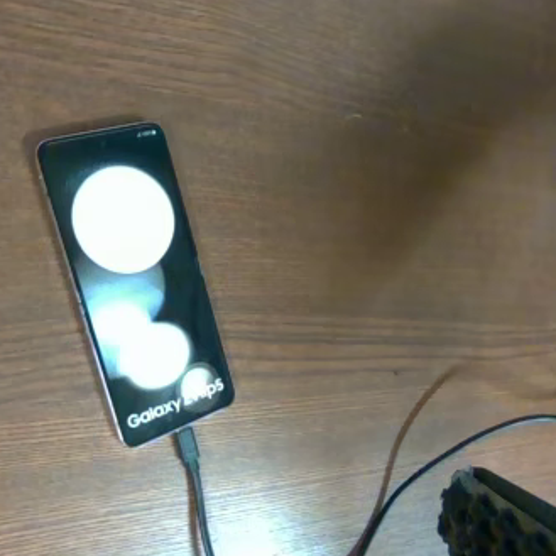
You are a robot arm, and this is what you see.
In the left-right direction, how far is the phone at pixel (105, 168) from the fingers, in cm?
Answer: left: 5.0 cm
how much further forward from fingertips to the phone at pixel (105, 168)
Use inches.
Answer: approximately 8.5 in
